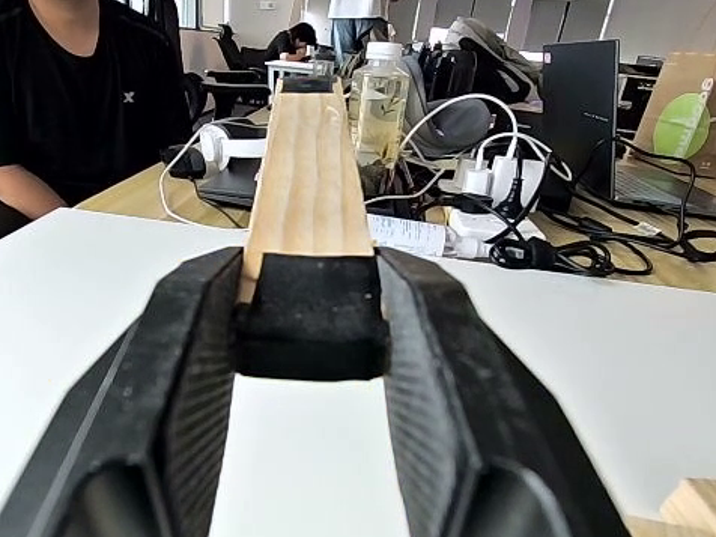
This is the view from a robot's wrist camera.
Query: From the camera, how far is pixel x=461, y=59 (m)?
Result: approximately 1.119 meters
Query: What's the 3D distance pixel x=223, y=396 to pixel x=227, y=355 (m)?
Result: approximately 0.007 meters
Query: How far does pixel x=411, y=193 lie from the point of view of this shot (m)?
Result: approximately 0.615 meters
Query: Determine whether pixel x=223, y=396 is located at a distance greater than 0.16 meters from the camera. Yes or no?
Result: no
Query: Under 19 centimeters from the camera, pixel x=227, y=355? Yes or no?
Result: yes
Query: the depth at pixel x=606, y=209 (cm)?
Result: approximately 73.5 centimeters
